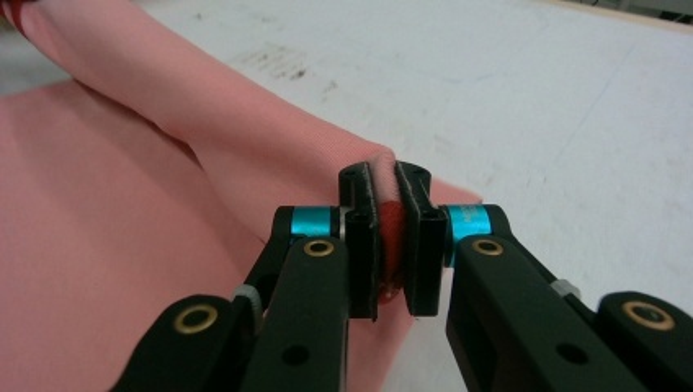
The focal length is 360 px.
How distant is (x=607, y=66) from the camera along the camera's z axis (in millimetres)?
275

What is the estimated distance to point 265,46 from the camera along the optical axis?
317 mm

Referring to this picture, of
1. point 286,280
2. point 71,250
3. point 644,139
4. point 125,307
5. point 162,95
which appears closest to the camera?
point 286,280

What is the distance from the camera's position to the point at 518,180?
0.631 feet

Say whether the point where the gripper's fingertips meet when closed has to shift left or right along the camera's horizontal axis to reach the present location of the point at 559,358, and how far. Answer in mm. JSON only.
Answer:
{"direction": "right", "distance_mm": 19}

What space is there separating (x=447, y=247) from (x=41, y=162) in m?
0.238

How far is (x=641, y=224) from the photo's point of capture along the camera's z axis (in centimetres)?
17.0

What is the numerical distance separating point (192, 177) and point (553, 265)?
185 mm

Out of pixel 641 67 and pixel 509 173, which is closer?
pixel 509 173

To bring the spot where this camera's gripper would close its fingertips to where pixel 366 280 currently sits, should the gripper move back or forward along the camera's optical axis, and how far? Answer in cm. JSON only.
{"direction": "back", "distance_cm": 2.7}

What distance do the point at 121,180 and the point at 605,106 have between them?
30.5 cm

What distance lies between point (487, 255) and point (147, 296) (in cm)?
13.5

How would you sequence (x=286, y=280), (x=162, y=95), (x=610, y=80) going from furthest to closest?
(x=610, y=80) → (x=162, y=95) → (x=286, y=280)

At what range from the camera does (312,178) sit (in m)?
0.158

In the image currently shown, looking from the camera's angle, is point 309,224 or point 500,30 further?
point 500,30

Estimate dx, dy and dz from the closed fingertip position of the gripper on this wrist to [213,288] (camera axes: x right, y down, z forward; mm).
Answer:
(-64, 32, 34)

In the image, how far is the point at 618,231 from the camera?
0.550 ft

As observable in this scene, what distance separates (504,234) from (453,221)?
0.012 meters

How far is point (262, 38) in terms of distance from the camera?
1.075 ft

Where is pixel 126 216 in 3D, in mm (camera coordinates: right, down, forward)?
(-111, 11, 179)

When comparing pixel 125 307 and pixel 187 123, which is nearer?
pixel 125 307

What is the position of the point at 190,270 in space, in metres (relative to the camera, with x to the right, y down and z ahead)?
(-0.069, 0.033, 0.156)

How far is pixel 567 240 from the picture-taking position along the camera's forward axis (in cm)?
16.5

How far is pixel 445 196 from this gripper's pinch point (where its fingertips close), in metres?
0.076

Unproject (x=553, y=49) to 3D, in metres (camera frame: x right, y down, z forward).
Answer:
(0.174, -0.122, 0.296)

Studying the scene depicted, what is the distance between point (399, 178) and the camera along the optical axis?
0.339ft

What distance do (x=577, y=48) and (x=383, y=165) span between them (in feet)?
0.921
